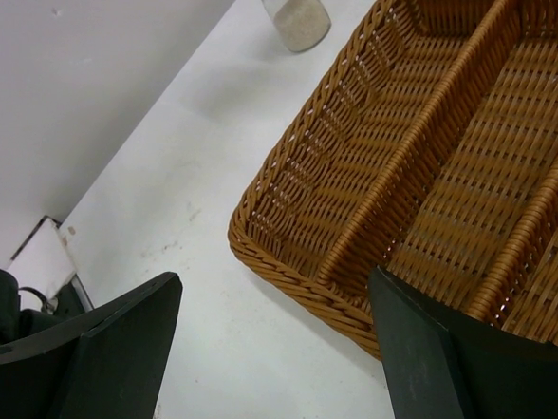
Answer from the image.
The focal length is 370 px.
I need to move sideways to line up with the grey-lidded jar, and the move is 2.6 centimetres to the right.
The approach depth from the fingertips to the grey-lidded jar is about 37.3 centimetres.
